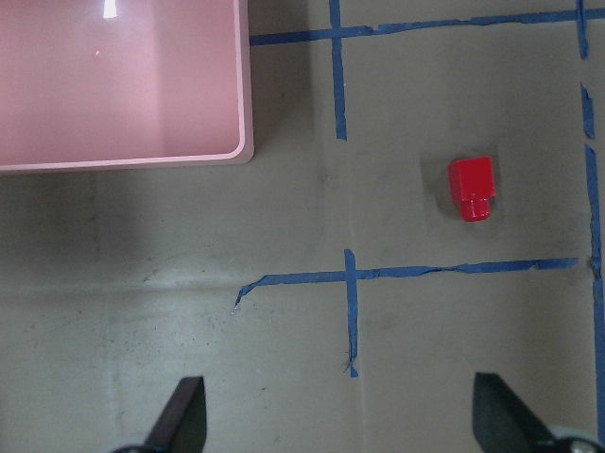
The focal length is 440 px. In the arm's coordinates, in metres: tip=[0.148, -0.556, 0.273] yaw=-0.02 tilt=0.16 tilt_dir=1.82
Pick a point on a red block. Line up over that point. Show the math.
Red block: at (471, 187)
Where the gripper would land: (330, 297)
Gap right in the picture: about 0.129 m
Gap up in the picture: about 0.101 m
Picture right, in the arm's axes = (cos(yaw), sin(yaw)) = (cos(-0.02), sin(-0.02)) = (1.000, -0.020)
Picture up, in the arm's axes = (-sin(yaw), cos(yaw)) = (0.020, 1.000)
Move = gap right * picture right + gap up * picture up = 0.129 * (1.000, -0.020) + 0.101 * (0.020, 1.000) = (0.131, 0.098) m
Target = tip + move = (0.148, -0.556) + (0.131, 0.098) = (0.279, -0.458) m
Length of the move = sqrt(0.131^2 + 0.098^2) = 0.164 m
Already lined up (within 0.02 m)? 0.164 >= 0.02, so no
